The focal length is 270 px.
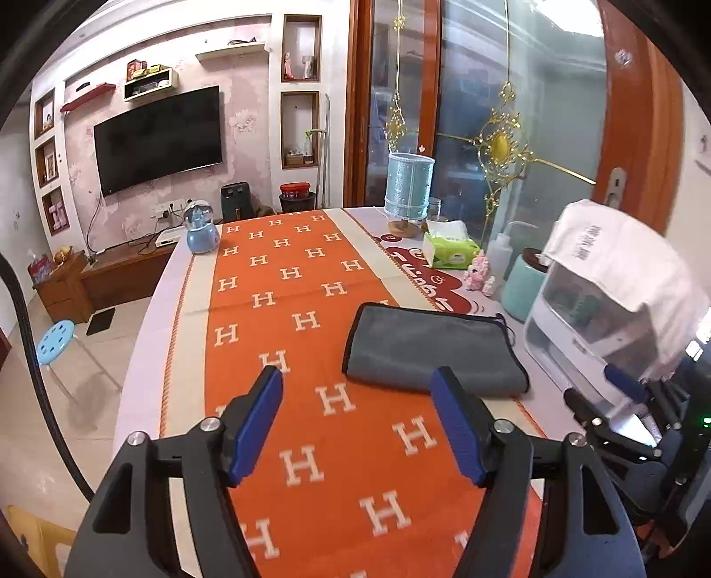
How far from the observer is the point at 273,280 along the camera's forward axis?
0.595 meters

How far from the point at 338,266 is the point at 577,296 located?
0.518 meters

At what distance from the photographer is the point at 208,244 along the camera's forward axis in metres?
0.701

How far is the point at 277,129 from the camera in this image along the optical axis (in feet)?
5.479

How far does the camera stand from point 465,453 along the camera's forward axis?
0.076 meters

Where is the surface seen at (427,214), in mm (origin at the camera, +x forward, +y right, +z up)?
(798, 227, 269)

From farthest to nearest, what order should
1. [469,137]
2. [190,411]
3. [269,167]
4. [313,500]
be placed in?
[269,167] > [469,137] > [190,411] > [313,500]

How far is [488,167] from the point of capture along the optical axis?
646 millimetres

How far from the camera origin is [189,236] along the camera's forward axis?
67.6 cm

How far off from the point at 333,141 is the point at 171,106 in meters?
1.291

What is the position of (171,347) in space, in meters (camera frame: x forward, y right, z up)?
(0.416, -0.334, -0.084)

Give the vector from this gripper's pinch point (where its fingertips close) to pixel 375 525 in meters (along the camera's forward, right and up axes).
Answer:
(0.093, 0.024, -0.211)

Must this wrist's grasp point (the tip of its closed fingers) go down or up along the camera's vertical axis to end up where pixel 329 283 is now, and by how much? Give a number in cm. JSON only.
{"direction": "up", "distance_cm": 7.3}

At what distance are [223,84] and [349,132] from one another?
1.090 meters

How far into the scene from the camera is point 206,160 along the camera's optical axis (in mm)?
1634

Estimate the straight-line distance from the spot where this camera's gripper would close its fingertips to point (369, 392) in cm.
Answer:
26.5

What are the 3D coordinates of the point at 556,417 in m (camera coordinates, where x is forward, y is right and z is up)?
(0.321, 0.326, -0.188)

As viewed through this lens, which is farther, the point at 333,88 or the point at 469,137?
the point at 333,88

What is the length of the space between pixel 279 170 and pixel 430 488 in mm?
2113

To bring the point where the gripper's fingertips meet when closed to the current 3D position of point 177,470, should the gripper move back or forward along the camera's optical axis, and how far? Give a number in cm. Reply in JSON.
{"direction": "back", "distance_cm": 6.8}

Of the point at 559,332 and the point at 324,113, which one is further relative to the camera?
the point at 324,113

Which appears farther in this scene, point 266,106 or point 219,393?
point 266,106

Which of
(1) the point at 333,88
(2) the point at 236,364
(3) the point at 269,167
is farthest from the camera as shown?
(3) the point at 269,167

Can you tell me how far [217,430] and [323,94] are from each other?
7.250 ft

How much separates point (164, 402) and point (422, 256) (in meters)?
0.680

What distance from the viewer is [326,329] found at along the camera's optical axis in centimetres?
47.9

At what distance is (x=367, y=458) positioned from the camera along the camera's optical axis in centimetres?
29.4
